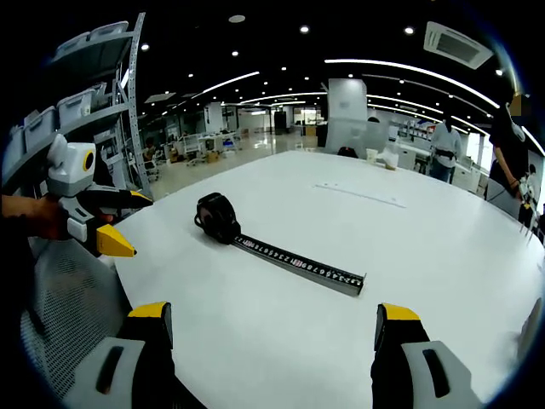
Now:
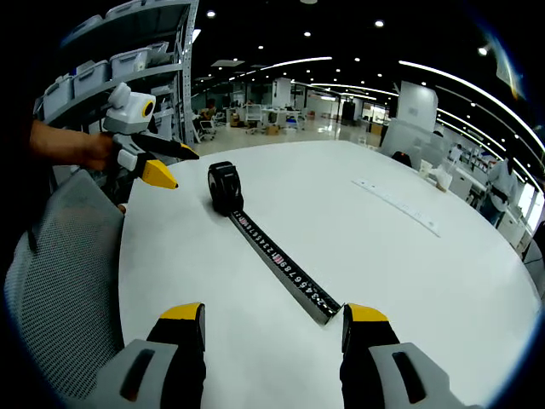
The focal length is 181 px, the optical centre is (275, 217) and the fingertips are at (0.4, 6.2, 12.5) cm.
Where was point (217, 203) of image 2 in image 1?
[220, 233]
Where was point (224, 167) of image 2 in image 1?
[215, 198]
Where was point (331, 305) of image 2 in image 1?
[357, 278]
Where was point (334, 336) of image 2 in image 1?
[368, 300]
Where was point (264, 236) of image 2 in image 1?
[275, 249]
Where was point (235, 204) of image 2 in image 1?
[234, 231]
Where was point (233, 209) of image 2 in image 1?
[234, 235]
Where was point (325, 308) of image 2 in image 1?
[353, 283]
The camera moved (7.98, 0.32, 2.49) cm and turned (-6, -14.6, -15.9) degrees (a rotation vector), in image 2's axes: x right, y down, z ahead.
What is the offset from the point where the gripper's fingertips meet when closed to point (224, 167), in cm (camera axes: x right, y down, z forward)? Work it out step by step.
In image 1: (215, 198)
Lens distortion: small
Corrected for the turn = (215, 198) rotated by (6, 14.6, 15.9) degrees = (272, 171)
Parallax in x = 272 - 224 = 48 px
Pixels from centre = 272 - 275 = -3 px
Depth = (focal length * move right - pixels from centre * move ahead) / parallax = (181 * 7.98 - (-3) * 2.49) / 48 = (1444.38 - (-7.47)) / 48 = 1451.85 / 48 = 30.2 cm
Right of the camera ≈ -9.0 cm
Down from the camera ≈ -8.9 cm
From the fingertips = (right, down, depth) - fingertips = (-9.0, -8.9, 30.2) - (0.4, 6.2, 12.5) = (-9.4, -15.1, 17.7) cm
Between the fingers? no
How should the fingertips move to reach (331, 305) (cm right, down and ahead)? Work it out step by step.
In image 1: (357, 278)
Lens distortion: large, but it has little effect on this depth
Corrected for the turn = (357, 278) rotated by (6, 14.6, 15.9) degrees = (395, 294)
Parallax in x = 395 - 331 = 64 px
Pixels from centre = 395 - 275 = 120 px
Depth = (focal length * move right - pixels from centre * move ahead) / parallax = (181 * 7.98 - 120 * 2.49) / 64 = (1444.38 - 298.8) / 64 = 1145.58 / 64 = 17.9 cm
Right of the camera ≈ 6.3 cm
Down from the camera ≈ 9.9 cm
From the fingertips = (right, down, depth) - fingertips = (6.3, 9.9, 17.9) - (0.4, 6.2, 12.5) = (5.9, 3.7, 5.4) cm
Between the fingers? no
